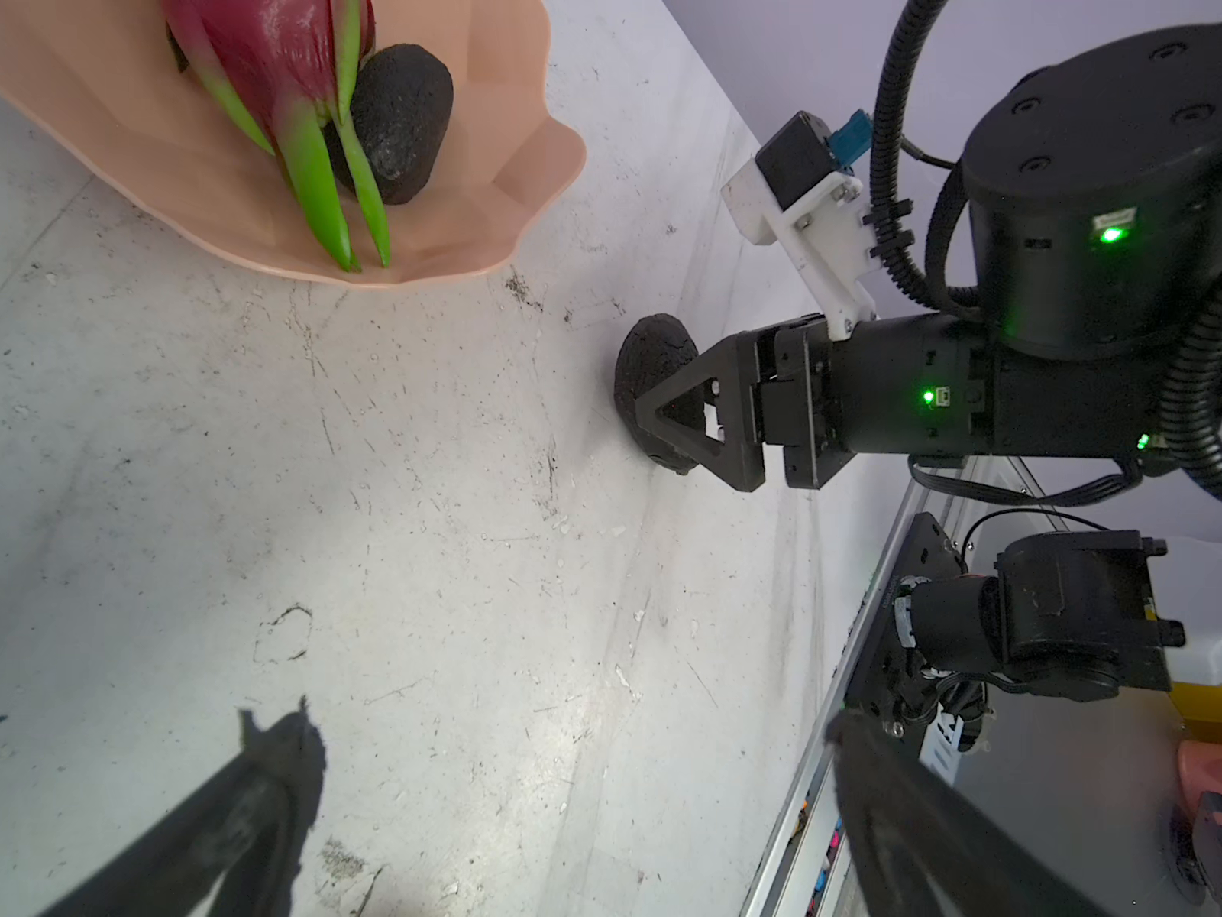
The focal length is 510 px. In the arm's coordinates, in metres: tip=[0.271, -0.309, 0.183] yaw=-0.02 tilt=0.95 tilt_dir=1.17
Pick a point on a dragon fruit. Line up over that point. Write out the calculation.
Dragon fruit: at (275, 55)
Going straight down, the gripper lands at: (414, 704)
Offset right in the image ≈ -0.098 m
Offset up in the image ≈ 0.227 m
Image right, in the arm's axes = (cos(yaw), sin(yaw)) = (cos(-0.02), sin(-0.02)) = (1.000, -0.020)
Image up, in the arm's axes = (-sin(yaw), cos(yaw)) = (0.020, 1.000)
Move = offset right × image right + offset up × image up = -0.098 × (1.000, -0.020) + 0.227 × (0.020, 1.000) = (-0.093, 0.229) m
Target = tip + move = (0.271, -0.309) + (-0.093, 0.229) = (0.178, -0.080) m
Length of the move = √((-0.093)² + 0.229²) = 0.247 m
Lined up already (within 0.02 m)? 0.247 ≥ 0.02, so no
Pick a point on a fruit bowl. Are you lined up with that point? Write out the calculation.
Fruit bowl: at (76, 59)
Going straight down, the gripper lands at: (414, 704)
Offset right in the image ≈ -0.165 m
Offset up in the image ≈ 0.221 m
Image right, in the arm's axes = (cos(yaw), sin(yaw)) = (cos(-0.02), sin(-0.02)) = (1.000, -0.020)
Image up, in the arm's axes = (-sin(yaw), cos(yaw)) = (0.020, 1.000)
Move = offset right × image right + offset up × image up = -0.165 × (1.000, -0.020) + 0.221 × (0.020, 1.000) = (-0.161, 0.224) m
Target = tip + move = (0.271, -0.309) + (-0.161, 0.224) = (0.110, -0.085) m
Length of the move = √((-0.161)² + 0.224²) = 0.276 m
Lined up (within 0.02 m)? 0.276 ≥ 0.02, so no
